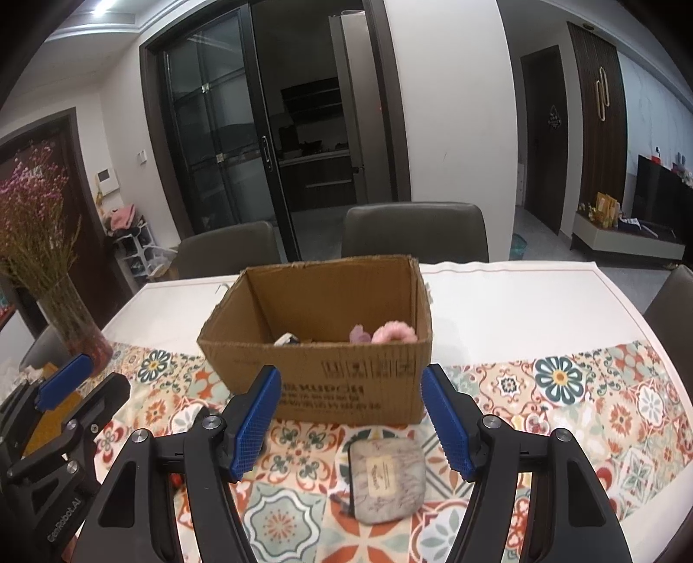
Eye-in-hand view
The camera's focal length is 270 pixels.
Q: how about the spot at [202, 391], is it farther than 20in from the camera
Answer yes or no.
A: No.
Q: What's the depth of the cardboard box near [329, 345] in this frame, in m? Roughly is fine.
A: Approx. 0.21m.
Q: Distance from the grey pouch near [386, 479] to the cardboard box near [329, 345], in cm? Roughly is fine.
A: Approx. 16cm.
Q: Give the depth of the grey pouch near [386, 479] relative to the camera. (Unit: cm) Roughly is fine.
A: Approx. 23cm.
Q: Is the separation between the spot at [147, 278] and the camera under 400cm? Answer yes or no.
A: Yes.
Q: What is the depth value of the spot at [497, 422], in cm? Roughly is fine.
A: Approx. 7cm.
